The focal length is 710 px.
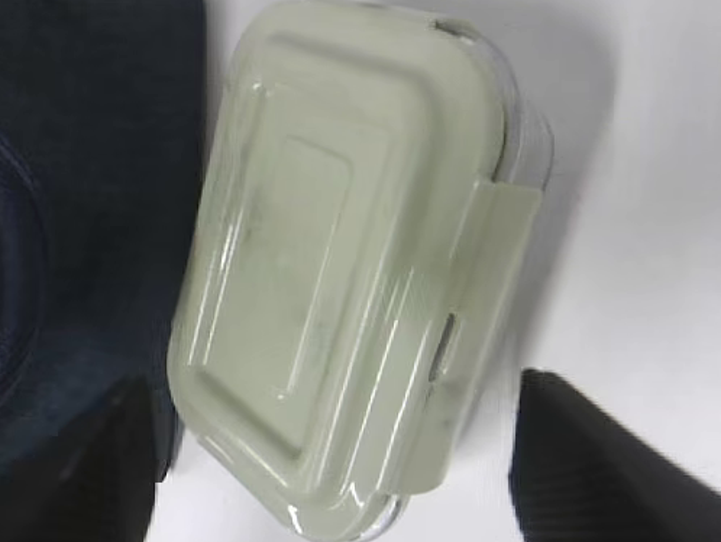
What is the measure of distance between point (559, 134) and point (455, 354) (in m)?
0.08

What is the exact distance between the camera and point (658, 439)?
7.66 inches

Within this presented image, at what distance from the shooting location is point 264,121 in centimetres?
21.1

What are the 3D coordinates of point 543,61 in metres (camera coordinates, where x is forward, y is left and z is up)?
(0.216, -0.055, 0.063)

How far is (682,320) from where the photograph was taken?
190mm

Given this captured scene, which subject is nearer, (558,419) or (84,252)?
(558,419)

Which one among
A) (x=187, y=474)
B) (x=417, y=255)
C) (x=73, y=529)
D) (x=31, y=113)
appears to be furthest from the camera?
(x=187, y=474)

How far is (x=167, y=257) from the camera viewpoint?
0.985 feet

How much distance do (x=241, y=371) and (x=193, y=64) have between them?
15.7cm

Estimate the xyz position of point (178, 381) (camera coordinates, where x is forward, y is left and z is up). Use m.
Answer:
(0.244, 0.063, -0.038)

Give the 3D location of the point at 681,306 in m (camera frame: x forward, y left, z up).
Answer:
(0.190, -0.084, -0.009)

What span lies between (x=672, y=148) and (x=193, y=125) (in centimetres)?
19.8

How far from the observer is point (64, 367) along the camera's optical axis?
27.5cm

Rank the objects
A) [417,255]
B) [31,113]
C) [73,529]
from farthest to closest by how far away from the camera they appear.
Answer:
[31,113] > [417,255] > [73,529]

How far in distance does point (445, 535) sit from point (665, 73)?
0.522 feet

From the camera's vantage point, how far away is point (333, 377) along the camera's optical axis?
194mm

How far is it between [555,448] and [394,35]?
0.393 ft

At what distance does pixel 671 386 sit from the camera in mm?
192

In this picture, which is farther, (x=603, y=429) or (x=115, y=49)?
(x=115, y=49)

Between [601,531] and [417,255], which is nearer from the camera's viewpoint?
[601,531]

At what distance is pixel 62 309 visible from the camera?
264mm

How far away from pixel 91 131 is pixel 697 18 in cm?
21.1

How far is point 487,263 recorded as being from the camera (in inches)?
7.13
